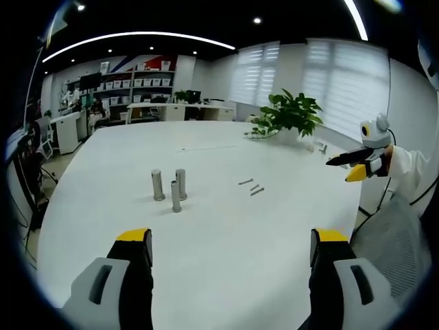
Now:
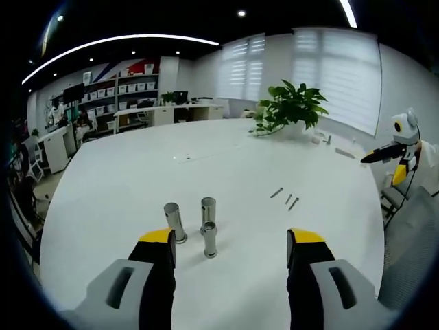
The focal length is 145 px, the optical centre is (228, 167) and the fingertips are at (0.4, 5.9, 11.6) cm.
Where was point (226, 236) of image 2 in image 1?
[191, 202]
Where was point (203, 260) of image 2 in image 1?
[169, 212]
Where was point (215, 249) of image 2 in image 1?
[179, 205]
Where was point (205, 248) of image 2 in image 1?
[173, 206]
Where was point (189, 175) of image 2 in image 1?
[180, 161]
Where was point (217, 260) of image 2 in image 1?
[179, 215]
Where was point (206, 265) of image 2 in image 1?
[171, 216]
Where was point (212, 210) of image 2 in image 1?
[181, 178]
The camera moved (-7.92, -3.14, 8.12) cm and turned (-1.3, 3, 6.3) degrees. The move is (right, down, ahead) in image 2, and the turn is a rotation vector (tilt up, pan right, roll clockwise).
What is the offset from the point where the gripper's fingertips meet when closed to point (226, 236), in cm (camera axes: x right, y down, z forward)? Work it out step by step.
Match in image 1: (191, 202)
Lens distortion: small
Corrected for the turn = (191, 202) rotated by (1.3, -3, -6.3) degrees = (187, 203)
Shift in x = 187 − 226 = -39 px
Pixels from centre = 187 − 228 = -41 px
Depth = (focal length × move right − pixels from centre × move ahead) / shift = (145 × (-7.92) − (-41) × 8.12) / (-39) = (-1148.4 − (-332.92)) / (-39) = -815.48 / (-39) = 20.9 cm
Right of the camera ≈ -0.3 cm
Down from the camera ≈ 10.8 cm
From the fingertips = (right, down, depth) − fingertips = (-0.3, 10.8, 20.9) − (0.4, 5.9, 11.6) = (-0.7, 4.9, 9.3) cm
If I closed now, would that point be between the fingertips? no
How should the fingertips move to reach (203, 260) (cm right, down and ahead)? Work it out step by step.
Match in image 1: (169, 212)
Lens distortion: too large to triangulate
Depth by eye ≈ 16.4 cm
Right of the camera ≈ -3.3 cm
Down from the camera ≈ 12.4 cm
From the fingertips = (right, down, depth) − fingertips = (-3.3, 12.4, 16.4) − (0.4, 5.9, 11.6) = (-3.7, 6.5, 4.8) cm
If I closed now, would that point be between the fingertips? no
